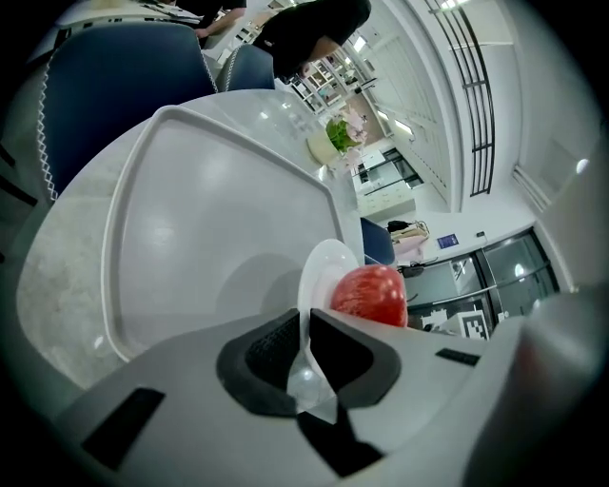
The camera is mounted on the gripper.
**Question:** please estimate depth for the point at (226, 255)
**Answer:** 141 mm

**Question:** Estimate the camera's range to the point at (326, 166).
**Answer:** 525 mm

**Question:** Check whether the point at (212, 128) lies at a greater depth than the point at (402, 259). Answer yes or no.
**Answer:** no

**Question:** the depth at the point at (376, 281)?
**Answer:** 122 mm

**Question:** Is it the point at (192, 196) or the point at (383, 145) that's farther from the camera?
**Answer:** the point at (383, 145)

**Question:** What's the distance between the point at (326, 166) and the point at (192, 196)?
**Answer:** 513 mm

